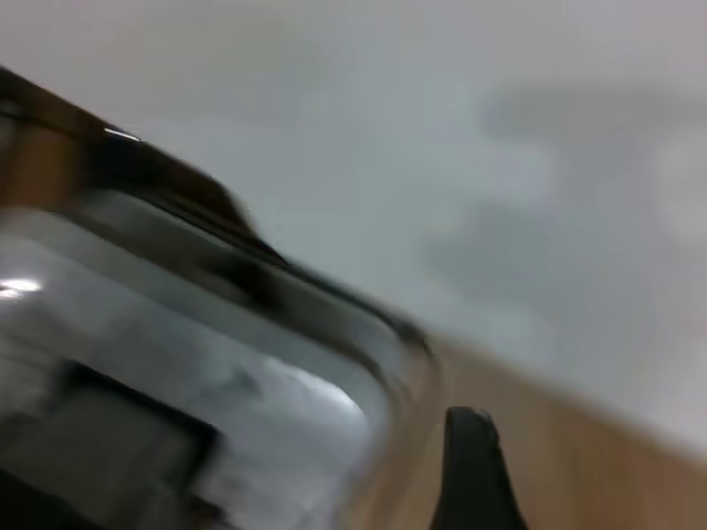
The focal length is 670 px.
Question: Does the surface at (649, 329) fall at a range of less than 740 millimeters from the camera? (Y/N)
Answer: Y

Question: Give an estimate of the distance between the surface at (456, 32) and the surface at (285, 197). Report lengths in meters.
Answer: About 0.134 meters apart.

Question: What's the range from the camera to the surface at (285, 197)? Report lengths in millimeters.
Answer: It's 405 millimeters away.

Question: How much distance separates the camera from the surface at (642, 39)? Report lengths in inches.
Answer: The surface at (642, 39) sits about 13.9 inches away.

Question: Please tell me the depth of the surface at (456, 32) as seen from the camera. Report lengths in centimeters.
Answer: Estimated at 36.7 centimeters.

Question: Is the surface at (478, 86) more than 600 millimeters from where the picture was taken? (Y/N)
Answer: N

